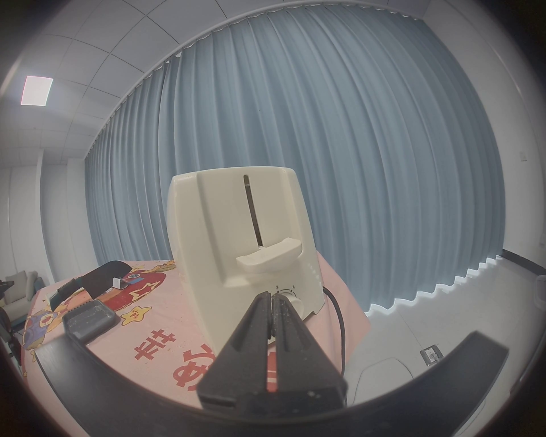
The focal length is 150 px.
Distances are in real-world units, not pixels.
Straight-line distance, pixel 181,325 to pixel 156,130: 160.1 centimetres.
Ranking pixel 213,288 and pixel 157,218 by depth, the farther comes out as pixel 157,218.
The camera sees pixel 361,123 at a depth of 71.7 centimetres.
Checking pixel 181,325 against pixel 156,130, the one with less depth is pixel 181,325.
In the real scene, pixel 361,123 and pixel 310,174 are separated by 46.7 centimetres, point to point.
